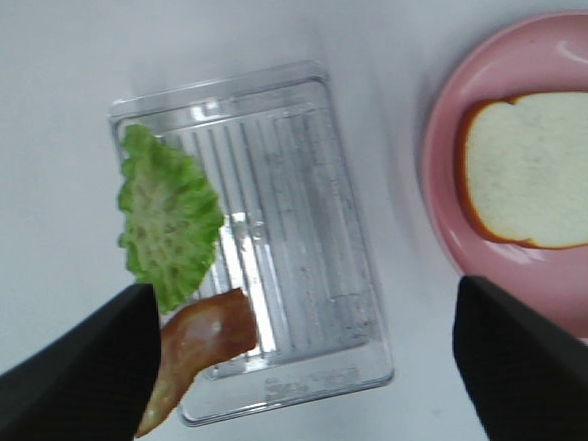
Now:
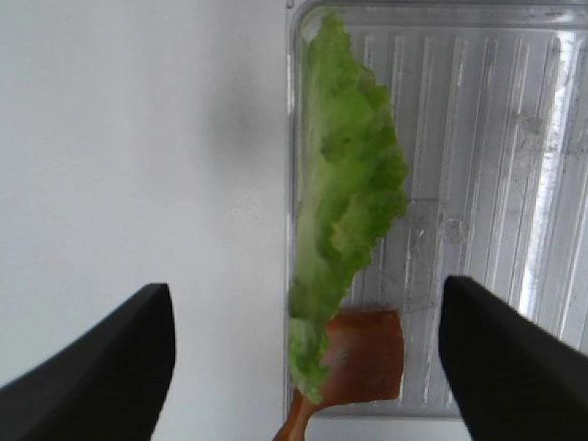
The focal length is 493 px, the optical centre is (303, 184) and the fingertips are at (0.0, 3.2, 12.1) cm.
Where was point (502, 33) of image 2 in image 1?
[244, 118]
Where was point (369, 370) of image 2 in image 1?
[233, 332]
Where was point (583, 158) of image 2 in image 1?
[311, 172]
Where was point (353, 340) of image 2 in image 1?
[219, 313]
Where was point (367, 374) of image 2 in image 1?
[232, 335]
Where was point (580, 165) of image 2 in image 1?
[310, 176]
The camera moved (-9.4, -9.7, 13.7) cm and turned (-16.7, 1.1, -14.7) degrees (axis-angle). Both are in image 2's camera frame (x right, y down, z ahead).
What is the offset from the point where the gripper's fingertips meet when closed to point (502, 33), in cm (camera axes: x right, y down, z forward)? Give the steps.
Same point in image 1: (244, 118)
Lens distortion: small
Corrected for the turn = (244, 118) rotated by (16.7, -1.1, 14.7) degrees = (269, -54)
Shift in x = 269 - 502 = -233 px
Pixels from centre = 269 - 303 = -34 px
Depth = (focal length × move right - pixels from centre × move ahead) / shift = (493 × (-9.4) - (-34) × 13.7) / (-233) = (-4634.2 - (-465.8)) / (-233) = -4168.4 / (-233) = 17.9 cm
Right of the camera ≈ 7.1 cm
Down from the camera ≈ -5.4 cm
Offset = (right, down, depth) - fingertips = (7.1, -5.4, 17.9) - (0.0, 3.2, 12.1) = (7.1, -8.6, 5.8) cm
Between the fingers? no
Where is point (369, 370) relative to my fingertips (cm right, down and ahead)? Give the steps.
Same point in image 1: (233, 332)
Lens distortion: small
Corrected for the turn = (233, 332) rotated by (16.7, -1.1, 14.7) degrees = (210, 163)
Shift in y = 163 - 370 = -207 px
Pixels from centre = 163 - 184 = -21 px
Depth = (focal length × move down - pixels from centre × move ahead) / shift = (493 × (-9.7) - (-21) × 13.7) / (-207) = (-4782.1 - (-287.7)) / (-207) = -4494.4 / (-207) = 21.7 cm
Right of the camera = (x - centre x) × depth / focal length = (369 - 303) × 21.7 / 493 = 2.9 cm
Down from the camera = (y - centre y) × depth / focal length = (370 - 184) × 21.7 / 493 = 8.2 cm
Offset = (right, down, depth) - fingertips = (2.9, 8.2, 21.7) - (0.0, 3.2, 12.1) = (2.9, 5.0, 9.6) cm
Between the fingers? no
